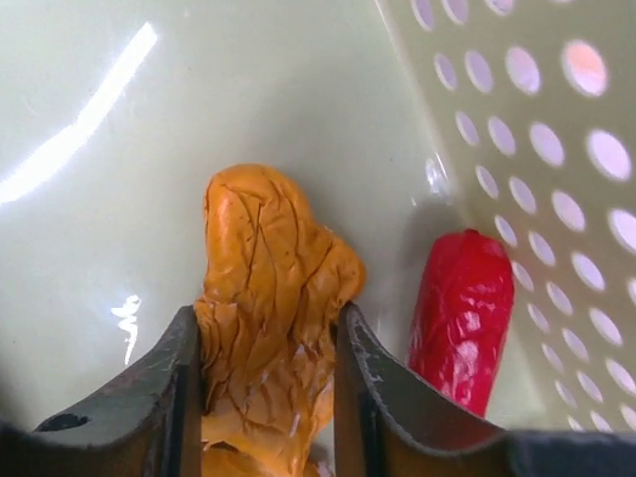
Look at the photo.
Estimate how far from the lens the surface at column 584, row 139 is.
1: 3.6 inches
2: 5.1 inches
3: 2.5 inches
1
How far off is the surface at column 612, row 453 from the surface at column 584, row 139?
1: 2.7 inches
2: 1.4 inches
1
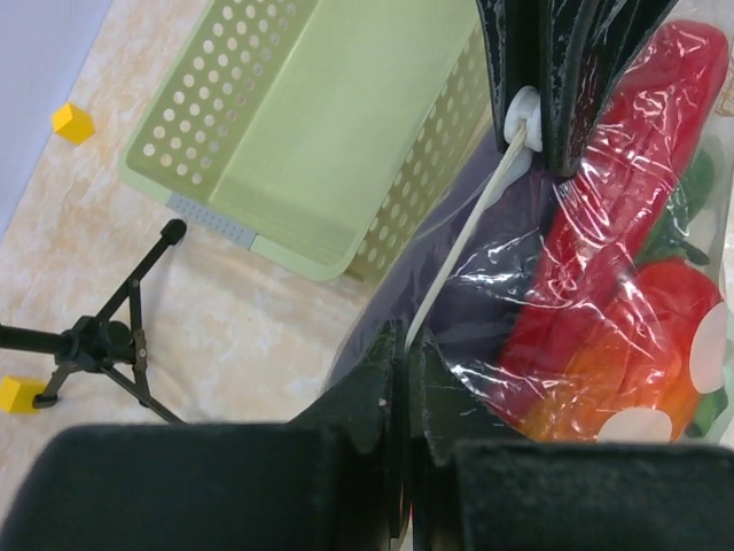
Estimate how far from the lens the surface at column 236, row 393 is.
1: 14.6 inches
2: 27.0 inches
3: 50.1 inches
4: 7.9 inches
1
How far off is the surface at column 661, row 386 from the surface at column 532, row 187?
1: 2.7 inches
2: 4.3 inches
1
